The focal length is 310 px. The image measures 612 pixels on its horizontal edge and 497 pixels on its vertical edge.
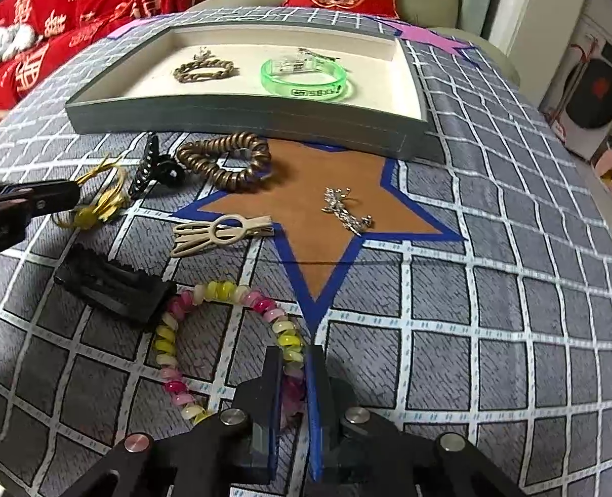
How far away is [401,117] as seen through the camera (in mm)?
177

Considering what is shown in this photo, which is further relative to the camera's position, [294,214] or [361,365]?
[294,214]

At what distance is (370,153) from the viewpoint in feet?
0.68

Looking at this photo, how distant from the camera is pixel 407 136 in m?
0.19

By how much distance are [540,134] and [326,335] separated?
35.9cm

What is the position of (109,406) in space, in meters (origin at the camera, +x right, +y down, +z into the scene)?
(-0.088, 0.069, 0.105)

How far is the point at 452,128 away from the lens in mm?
241

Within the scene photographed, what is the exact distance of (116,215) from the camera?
0.16m

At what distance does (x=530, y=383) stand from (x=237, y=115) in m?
0.24

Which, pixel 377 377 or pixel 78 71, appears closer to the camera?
pixel 377 377

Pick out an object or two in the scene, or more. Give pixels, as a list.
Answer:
- glossy beaded bracelet (223, 327)
- braided bracelet (204, 70)

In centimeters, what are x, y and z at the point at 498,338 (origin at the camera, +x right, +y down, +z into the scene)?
(10.3, 4.4, 13.6)

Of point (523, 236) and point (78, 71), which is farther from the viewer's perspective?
point (78, 71)

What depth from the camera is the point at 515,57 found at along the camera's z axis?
86.4 cm

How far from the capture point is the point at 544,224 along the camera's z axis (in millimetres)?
188

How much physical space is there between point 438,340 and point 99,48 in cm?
64.3

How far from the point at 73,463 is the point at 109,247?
119 mm

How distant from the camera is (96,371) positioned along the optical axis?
4.46 inches
